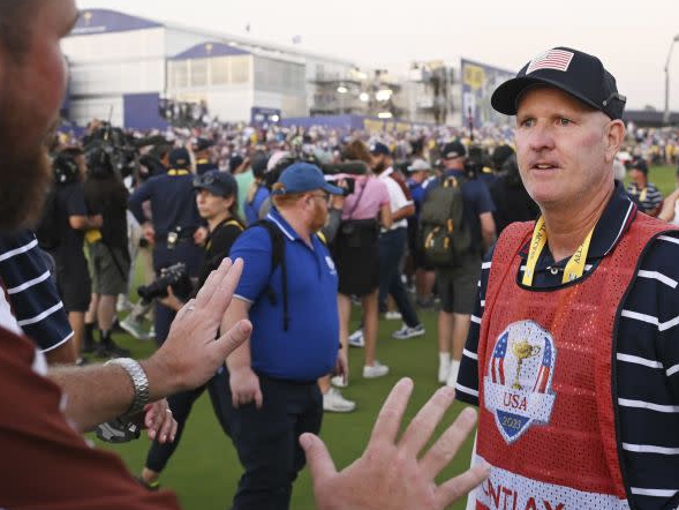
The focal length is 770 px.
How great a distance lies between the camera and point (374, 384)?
746cm

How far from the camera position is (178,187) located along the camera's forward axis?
7369mm

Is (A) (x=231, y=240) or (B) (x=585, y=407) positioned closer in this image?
(B) (x=585, y=407)

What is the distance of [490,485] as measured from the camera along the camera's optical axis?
2.32m

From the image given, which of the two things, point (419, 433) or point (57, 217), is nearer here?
point (419, 433)

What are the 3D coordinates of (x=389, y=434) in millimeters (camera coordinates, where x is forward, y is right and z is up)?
(1245, 78, -285)

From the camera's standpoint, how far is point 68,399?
176 centimetres

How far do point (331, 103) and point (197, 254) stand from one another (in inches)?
2721

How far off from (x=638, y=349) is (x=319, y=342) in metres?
2.39

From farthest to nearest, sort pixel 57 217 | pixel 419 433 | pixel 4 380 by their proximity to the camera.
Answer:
pixel 57 217 > pixel 419 433 > pixel 4 380

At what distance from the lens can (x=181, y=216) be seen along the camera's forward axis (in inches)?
289

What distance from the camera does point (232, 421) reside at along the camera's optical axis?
13.7 ft

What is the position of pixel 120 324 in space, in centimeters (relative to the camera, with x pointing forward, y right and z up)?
(933, -267, -85)

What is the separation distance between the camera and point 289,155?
8062mm

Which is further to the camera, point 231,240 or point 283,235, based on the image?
point 231,240

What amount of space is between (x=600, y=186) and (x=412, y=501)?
1.44 metres

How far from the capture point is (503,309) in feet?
7.82

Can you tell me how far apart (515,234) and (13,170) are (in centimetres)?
189

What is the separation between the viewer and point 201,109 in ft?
174

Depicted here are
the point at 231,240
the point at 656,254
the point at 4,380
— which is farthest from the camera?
the point at 231,240

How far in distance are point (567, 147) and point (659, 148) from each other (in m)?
52.7

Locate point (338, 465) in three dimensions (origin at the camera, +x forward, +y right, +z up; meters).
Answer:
(5.30, -0.01, -1.43)

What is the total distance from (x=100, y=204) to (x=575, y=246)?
6.10 metres
